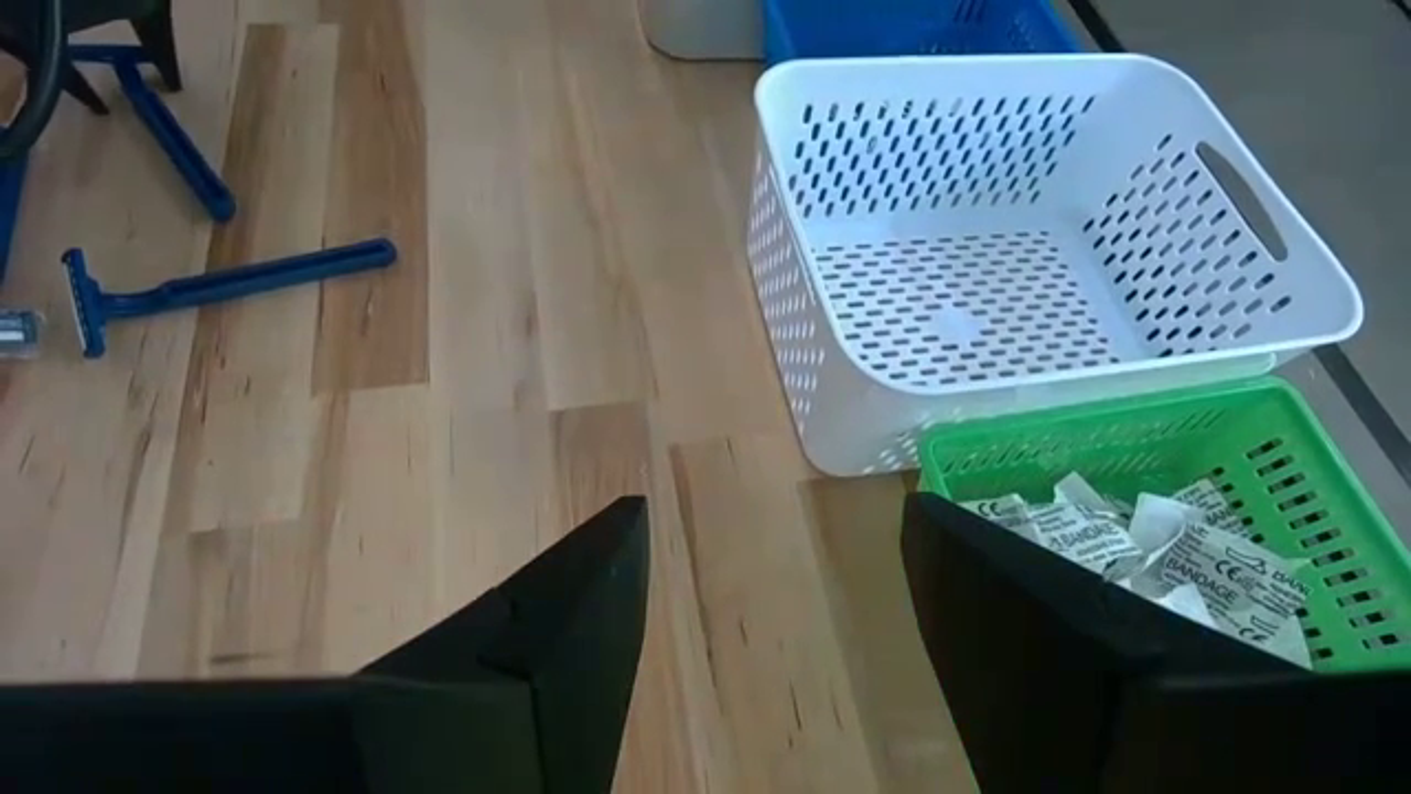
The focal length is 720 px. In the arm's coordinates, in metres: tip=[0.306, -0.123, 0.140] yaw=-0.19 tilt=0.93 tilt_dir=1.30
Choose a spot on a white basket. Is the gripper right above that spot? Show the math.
White basket: pixel (1010, 261)
Spot straight below the gripper: (700, 697)
Offset right in the picture ≈ 0.147 m
Offset up in the picture ≈ 0.201 m
Picture right, in the arm's axes = (cos(yaw), sin(yaw)) = (cos(-0.19), sin(-0.19)) = (0.982, -0.189)
Picture up, in the arm's axes = (-sin(yaw), cos(yaw)) = (0.189, 0.982)
Move = offset right · picture right + offset up · picture up = 0.147 · (0.982, -0.189) + 0.201 · (0.189, 0.982) = (0.182, 0.170) m
Goal = tip + move = (0.306, -0.123) + (0.182, 0.170) = (0.488, 0.047) m
Distance to move = √(0.182² + 0.170²) = 0.249 m
Lined up (within 0.02 m)? 0.249 ≥ 0.02, so no
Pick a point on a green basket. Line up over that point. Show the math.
Green basket: pixel (1231, 433)
Spot straight below the gripper: (700, 697)
Offset right in the picture ≈ 0.200 m
Offset up in the picture ≈ 0.093 m
Picture right, in the arm's axes = (cos(yaw), sin(yaw)) = (cos(-0.19), sin(-0.19)) = (0.982, -0.189)
Picture up, in the arm's axes = (-sin(yaw), cos(yaw)) = (0.189, 0.982)
Move = offset right · picture right + offset up · picture up = 0.200 · (0.982, -0.189) + 0.093 · (0.189, 0.982) = (0.214, 0.054) m
Goal = tip + move = (0.306, -0.123) + (0.214, 0.054) = (0.520, -0.069) m
Distance to move = √(0.214² + 0.054²) = 0.221 m
Lined up already (within 0.02 m)? 0.221 ≥ 0.02, so no
